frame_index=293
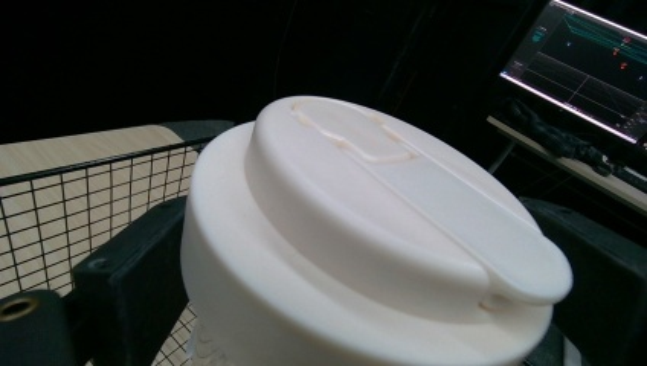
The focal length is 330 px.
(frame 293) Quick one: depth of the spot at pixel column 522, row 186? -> Roughly 1.67 m from the viewpoint.
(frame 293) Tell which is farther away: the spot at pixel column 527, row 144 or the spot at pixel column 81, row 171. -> The spot at pixel column 527, row 144 is further away.
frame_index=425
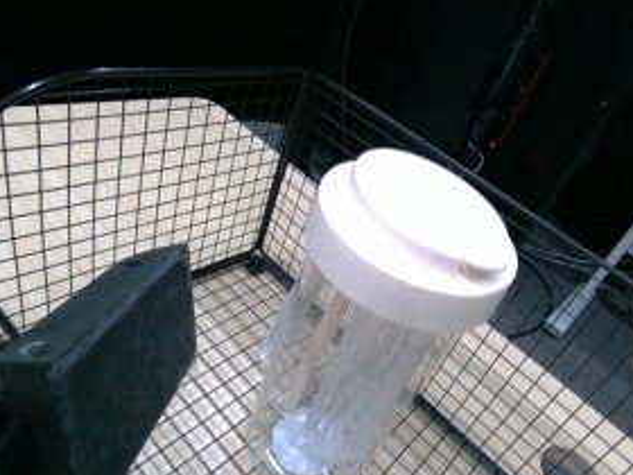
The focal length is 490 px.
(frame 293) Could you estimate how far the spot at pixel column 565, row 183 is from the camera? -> It's 1.57 m away.
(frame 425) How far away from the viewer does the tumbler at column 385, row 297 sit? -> Roughly 0.17 m.
